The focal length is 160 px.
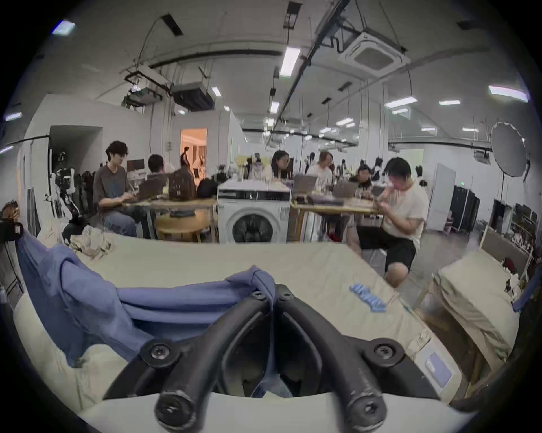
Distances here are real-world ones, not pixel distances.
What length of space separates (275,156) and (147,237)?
1.812 m

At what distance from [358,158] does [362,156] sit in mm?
253

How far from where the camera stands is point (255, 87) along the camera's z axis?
5419 mm

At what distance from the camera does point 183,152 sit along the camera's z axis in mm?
5180

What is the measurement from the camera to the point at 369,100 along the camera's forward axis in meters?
4.266

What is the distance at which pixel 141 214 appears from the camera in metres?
1.374

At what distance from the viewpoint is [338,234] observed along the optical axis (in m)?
2.019

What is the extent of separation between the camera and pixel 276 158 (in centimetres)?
184.2

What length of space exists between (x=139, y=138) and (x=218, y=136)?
2908 millimetres

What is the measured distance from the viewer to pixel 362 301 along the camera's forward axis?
0.522 meters

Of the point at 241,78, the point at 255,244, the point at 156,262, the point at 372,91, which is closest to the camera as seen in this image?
the point at 156,262

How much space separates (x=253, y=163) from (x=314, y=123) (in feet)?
13.557

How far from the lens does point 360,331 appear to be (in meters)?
0.388

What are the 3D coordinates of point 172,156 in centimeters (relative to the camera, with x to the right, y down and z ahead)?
(-370.7, -228.7, 507.9)

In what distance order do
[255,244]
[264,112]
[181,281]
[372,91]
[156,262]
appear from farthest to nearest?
[264,112] > [372,91] > [255,244] > [156,262] > [181,281]

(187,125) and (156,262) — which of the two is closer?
(156,262)

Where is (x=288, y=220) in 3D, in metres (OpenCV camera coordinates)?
(0.153, 0.036, 1.376)

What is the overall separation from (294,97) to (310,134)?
78.88 inches

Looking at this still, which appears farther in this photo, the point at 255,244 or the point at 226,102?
the point at 226,102

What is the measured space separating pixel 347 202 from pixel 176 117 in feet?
20.991

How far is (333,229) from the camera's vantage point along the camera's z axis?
2.020 meters

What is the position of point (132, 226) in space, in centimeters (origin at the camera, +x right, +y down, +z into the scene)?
(-131.3, 9.6, 114.9)

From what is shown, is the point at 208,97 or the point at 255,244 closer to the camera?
the point at 255,244
